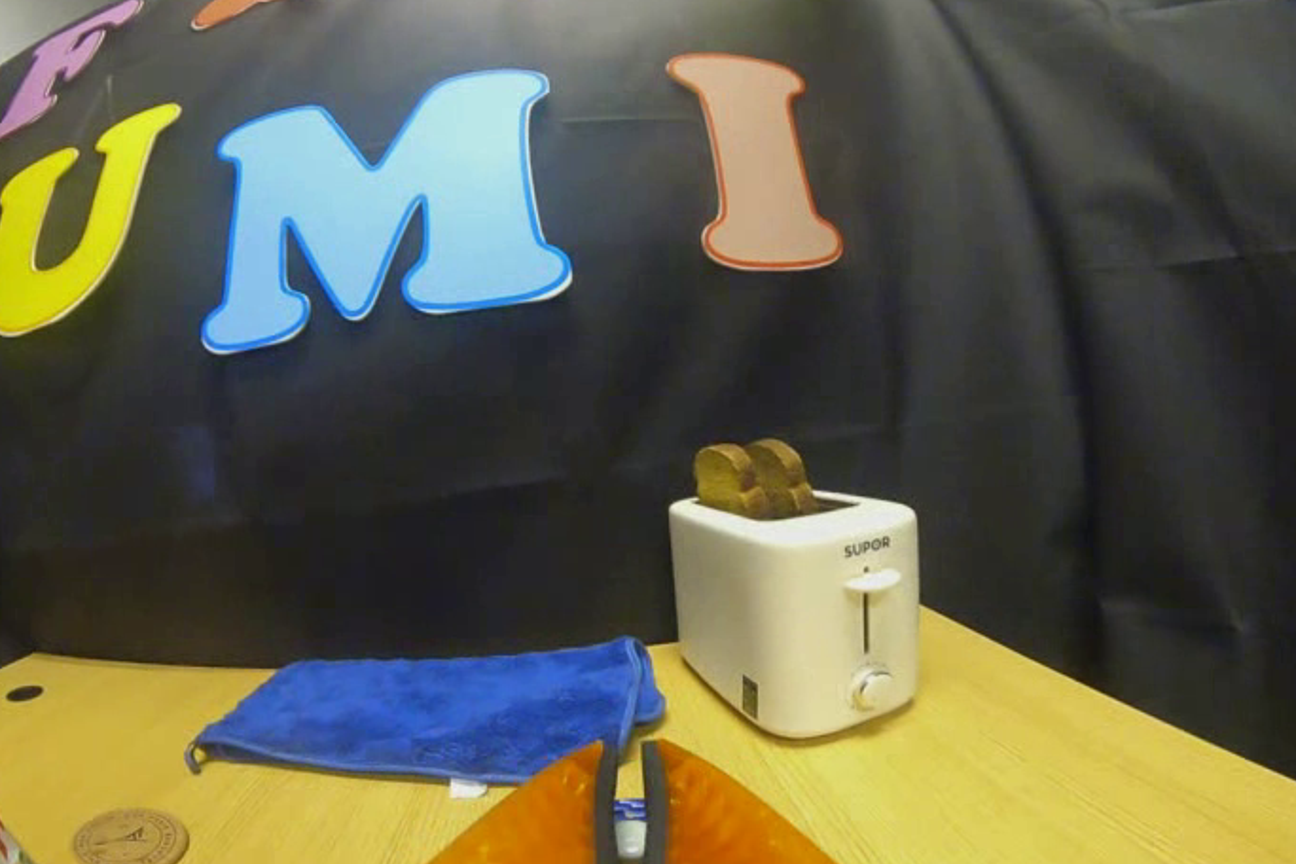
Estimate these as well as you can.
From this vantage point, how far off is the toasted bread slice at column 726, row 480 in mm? 446 millimetres
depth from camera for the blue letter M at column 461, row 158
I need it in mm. 510 millimetres
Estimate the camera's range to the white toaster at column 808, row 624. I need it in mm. 332 millimetres
